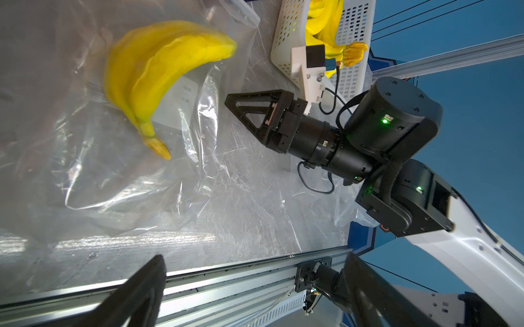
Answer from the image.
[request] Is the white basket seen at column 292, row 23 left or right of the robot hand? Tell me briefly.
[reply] Right, as far as I can tell.
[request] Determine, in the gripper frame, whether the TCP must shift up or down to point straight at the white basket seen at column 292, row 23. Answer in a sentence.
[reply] You'd move up.
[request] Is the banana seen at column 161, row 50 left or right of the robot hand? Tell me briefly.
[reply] Left, as far as I can tell.
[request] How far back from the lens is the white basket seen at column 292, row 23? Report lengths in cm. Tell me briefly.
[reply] 31.8 centimetres, roughly.
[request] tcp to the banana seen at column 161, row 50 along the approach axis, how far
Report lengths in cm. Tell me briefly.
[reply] 13.5 centimetres.
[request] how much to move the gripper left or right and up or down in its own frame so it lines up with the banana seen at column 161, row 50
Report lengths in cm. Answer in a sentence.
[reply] Go 8.9 centimetres left and 9.7 centimetres up.
